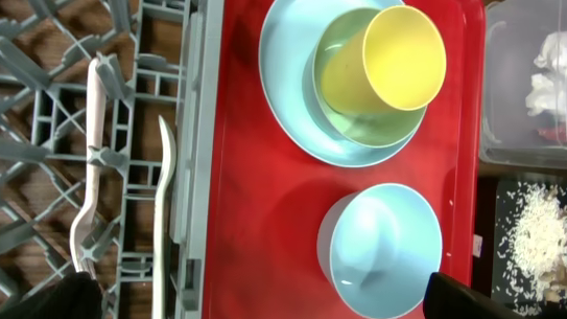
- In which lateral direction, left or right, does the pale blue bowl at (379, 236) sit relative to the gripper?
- right
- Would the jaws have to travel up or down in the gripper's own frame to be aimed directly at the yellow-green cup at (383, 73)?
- up
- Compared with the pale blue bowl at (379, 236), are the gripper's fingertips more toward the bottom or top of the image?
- bottom
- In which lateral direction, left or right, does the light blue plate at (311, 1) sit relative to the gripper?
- right
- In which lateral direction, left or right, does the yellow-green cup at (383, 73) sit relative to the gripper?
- right
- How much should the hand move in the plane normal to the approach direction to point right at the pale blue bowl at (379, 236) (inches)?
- 4.6 in right and 5.4 in down
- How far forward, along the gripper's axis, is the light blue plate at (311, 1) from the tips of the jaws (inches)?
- around 11.0 in
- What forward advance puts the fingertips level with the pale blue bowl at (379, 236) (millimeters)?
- around 206 mm
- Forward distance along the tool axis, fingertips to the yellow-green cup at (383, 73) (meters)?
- around 0.220 m
